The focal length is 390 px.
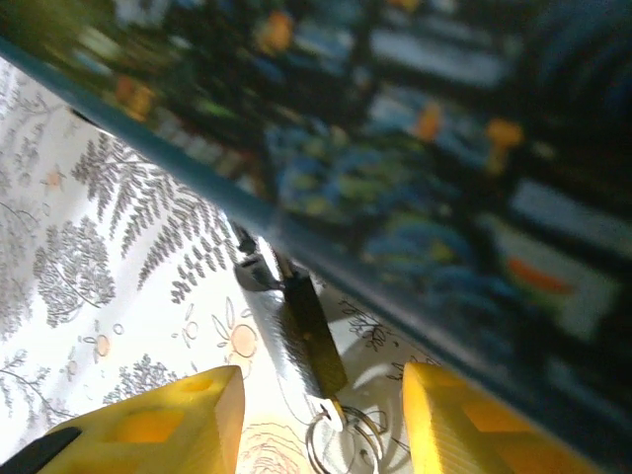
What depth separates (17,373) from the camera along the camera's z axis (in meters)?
0.203

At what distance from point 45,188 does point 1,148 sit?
7.1cm

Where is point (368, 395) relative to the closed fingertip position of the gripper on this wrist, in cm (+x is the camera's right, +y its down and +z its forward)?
(1.2, 0.6, 0.8)

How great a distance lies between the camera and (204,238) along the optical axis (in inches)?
5.44

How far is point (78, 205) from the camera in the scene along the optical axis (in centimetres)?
18.6

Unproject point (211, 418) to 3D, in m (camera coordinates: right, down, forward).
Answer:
(-0.019, 0.033, 0.069)

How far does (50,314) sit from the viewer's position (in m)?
0.191

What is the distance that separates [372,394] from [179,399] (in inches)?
1.97

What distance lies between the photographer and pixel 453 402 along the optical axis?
0.071 metres

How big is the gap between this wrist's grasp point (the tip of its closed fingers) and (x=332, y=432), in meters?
0.022

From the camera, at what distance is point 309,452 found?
10.9cm

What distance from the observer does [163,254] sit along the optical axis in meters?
0.150

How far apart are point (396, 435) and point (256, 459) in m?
0.048

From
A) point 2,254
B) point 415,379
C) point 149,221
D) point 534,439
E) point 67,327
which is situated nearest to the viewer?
point 534,439

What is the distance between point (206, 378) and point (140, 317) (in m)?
0.085

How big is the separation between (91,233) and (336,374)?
0.473 ft

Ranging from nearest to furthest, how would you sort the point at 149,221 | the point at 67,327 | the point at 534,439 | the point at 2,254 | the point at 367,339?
the point at 534,439 → the point at 367,339 → the point at 149,221 → the point at 67,327 → the point at 2,254

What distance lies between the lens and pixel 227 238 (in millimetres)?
133

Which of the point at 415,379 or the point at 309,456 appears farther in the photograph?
the point at 309,456

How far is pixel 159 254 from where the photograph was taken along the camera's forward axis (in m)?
0.151

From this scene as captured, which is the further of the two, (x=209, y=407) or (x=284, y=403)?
(x=284, y=403)

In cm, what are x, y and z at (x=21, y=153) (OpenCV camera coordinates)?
(-17.7, -4.9, 22.6)

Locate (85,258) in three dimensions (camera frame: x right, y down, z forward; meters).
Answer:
(-0.109, 0.010, 0.179)

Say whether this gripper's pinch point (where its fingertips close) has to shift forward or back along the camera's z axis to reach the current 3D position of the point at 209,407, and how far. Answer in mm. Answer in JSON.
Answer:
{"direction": "back", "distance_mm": 23}

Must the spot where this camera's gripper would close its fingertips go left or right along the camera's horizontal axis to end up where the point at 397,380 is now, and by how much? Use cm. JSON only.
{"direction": "right", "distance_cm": 1.9}

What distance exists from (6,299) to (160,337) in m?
0.139

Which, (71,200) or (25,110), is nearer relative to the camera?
(71,200)
